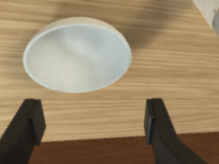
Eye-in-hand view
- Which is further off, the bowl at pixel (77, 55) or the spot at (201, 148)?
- Looks like the spot at (201, 148).
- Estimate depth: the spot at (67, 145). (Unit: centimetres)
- Estimated at 68.7cm.
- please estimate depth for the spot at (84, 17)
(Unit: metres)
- About 0.183m.
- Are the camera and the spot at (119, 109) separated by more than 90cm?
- no
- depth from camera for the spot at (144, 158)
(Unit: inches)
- Depth: 28.1in.
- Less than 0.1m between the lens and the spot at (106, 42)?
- no
